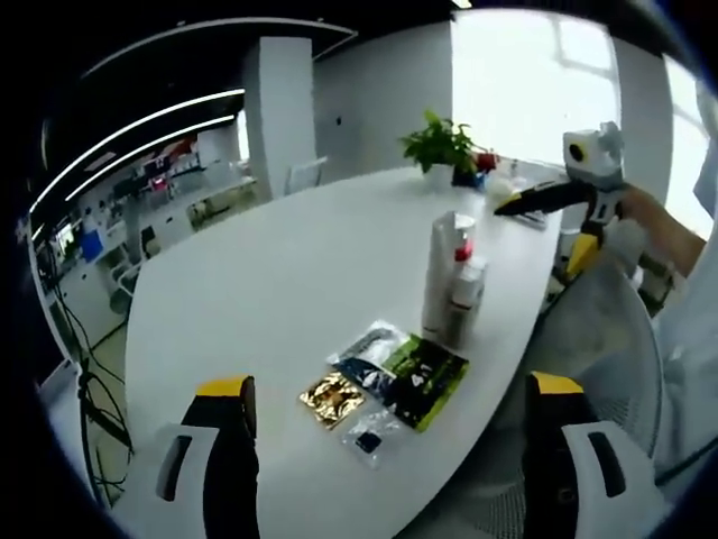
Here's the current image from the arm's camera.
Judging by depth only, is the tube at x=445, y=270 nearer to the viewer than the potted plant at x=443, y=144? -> yes
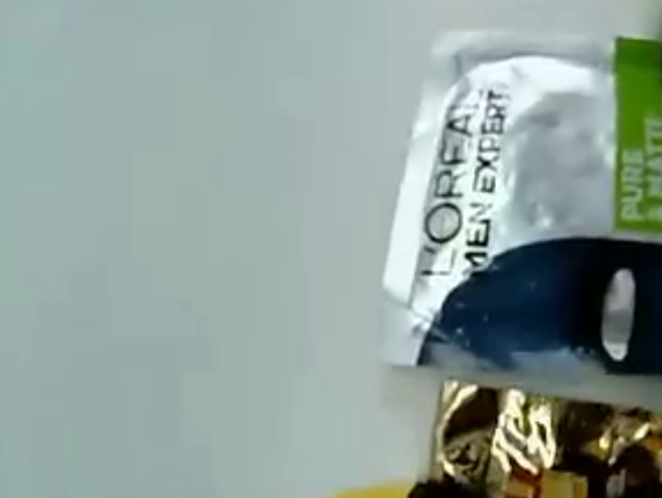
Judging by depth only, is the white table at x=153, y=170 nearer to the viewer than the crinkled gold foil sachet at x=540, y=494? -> no
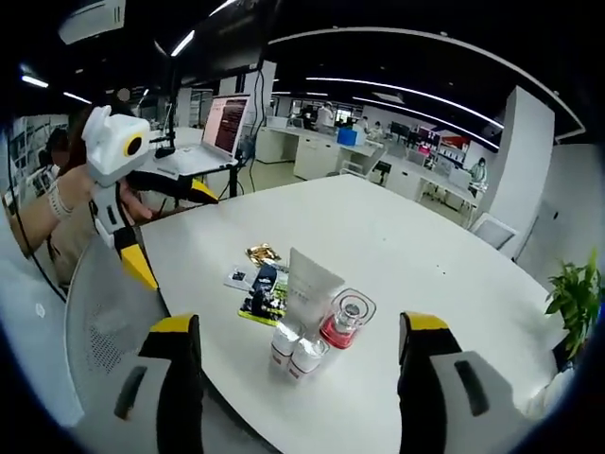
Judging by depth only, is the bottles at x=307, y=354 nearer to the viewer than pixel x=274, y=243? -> yes
